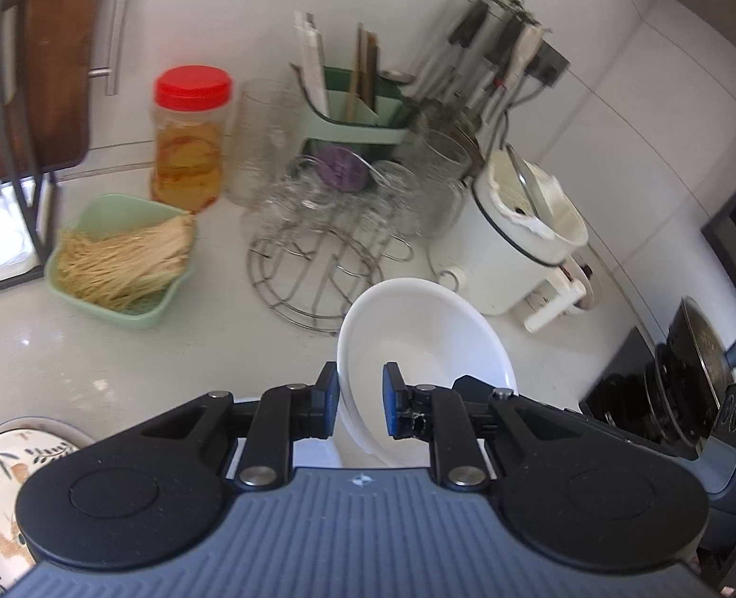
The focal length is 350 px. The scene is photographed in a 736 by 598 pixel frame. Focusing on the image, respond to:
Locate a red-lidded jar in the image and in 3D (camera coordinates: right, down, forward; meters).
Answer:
(191,138), at (-0.189, -0.171, 0.320)

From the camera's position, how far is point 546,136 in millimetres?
830

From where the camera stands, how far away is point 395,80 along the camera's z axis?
17.52 inches

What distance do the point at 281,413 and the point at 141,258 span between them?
0.250 m

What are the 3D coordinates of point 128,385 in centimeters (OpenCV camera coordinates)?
(-21.4, 7.9, 26.0)

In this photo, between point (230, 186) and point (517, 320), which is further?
point (517, 320)

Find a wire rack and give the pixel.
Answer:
[316, 275]

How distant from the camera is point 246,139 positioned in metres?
0.369

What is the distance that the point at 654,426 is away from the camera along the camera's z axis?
0.484 meters

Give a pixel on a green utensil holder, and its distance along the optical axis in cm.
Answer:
(359, 119), 41.7 cm

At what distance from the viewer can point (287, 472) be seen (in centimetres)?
6.4

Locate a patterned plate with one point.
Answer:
(14, 464)

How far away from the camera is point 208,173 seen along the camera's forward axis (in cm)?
37.3

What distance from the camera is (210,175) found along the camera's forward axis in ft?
1.248

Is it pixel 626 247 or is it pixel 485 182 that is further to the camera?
pixel 626 247

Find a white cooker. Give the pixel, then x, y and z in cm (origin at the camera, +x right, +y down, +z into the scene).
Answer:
(510, 247), at (16.8, -6.0, 39.4)

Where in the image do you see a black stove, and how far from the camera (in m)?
(647, 398), 0.515 m

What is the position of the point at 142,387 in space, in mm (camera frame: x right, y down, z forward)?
(-201, 81, 265)

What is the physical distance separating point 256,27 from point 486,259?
403 mm

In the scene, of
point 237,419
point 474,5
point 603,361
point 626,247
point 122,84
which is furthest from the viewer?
point 626,247

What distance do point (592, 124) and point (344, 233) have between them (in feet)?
2.797

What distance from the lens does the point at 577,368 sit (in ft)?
1.740

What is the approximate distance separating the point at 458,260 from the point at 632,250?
68.8cm
